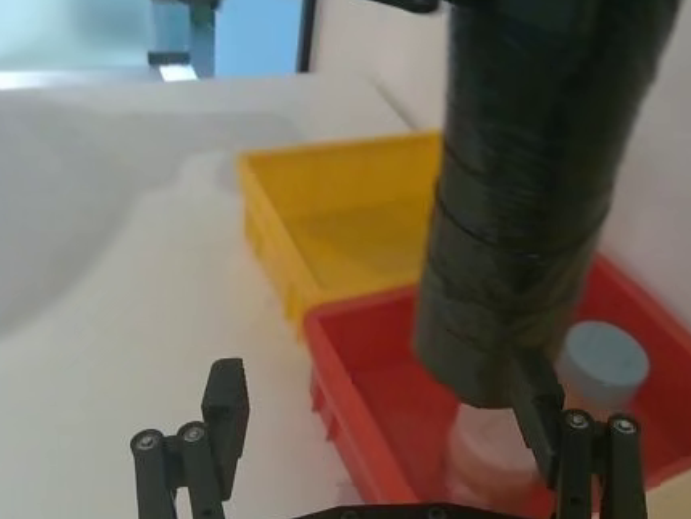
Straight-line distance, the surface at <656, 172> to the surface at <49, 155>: 0.51 meters.
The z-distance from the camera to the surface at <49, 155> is 0.58 meters.
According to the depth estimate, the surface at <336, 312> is 0.39 meters from the camera.
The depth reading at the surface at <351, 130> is 0.68 meters.
